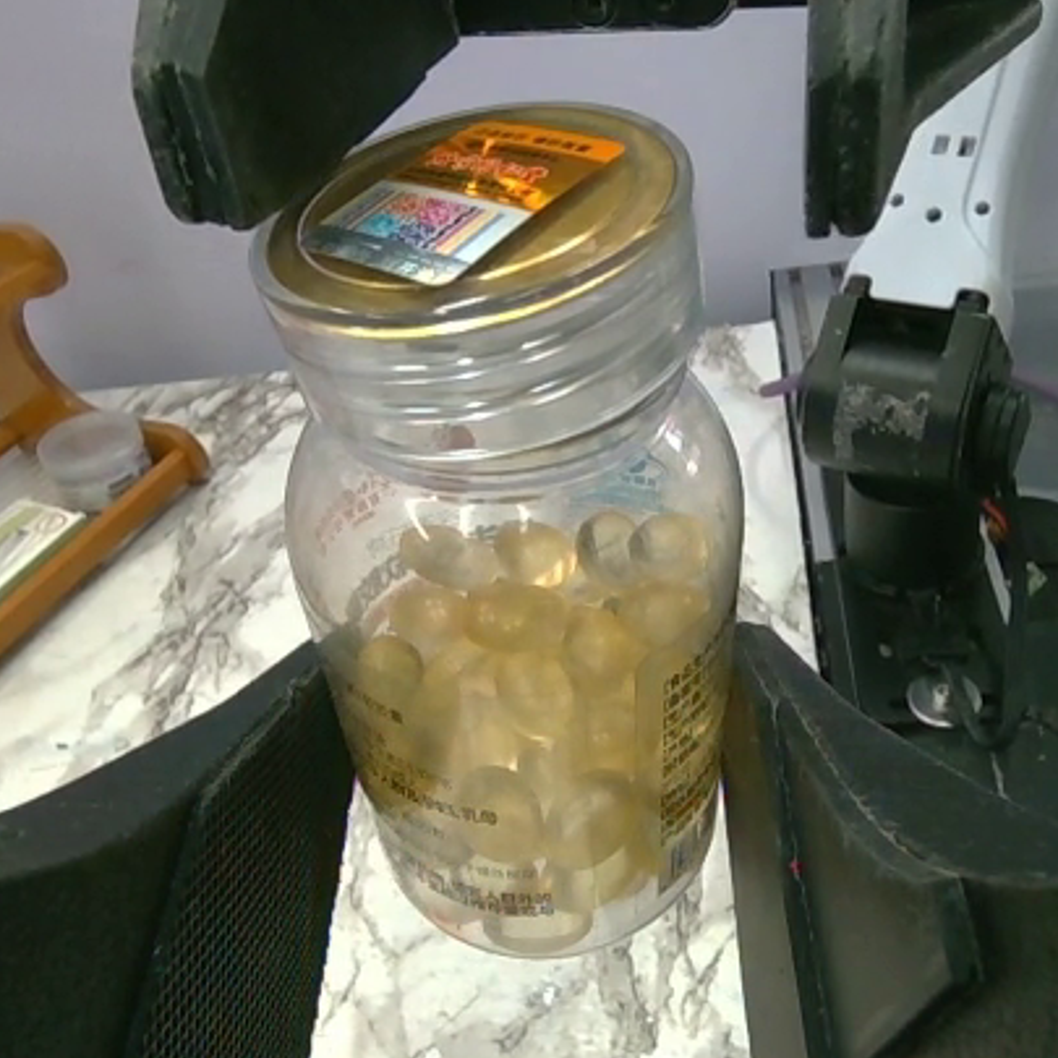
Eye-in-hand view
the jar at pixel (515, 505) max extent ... 9.7 cm
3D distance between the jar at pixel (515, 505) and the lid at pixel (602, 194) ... 2.8 cm
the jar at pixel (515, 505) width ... 4.7 cm
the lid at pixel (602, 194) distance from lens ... 8.3 cm
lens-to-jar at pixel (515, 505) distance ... 9.3 cm
